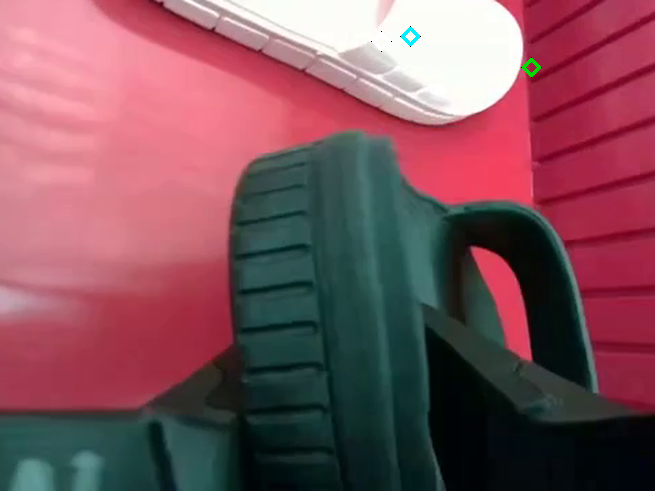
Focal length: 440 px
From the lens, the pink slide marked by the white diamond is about 0.209 m away.
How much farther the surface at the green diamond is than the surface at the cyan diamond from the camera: 0.119 m.
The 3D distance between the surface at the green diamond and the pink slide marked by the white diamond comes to 0.177 m.
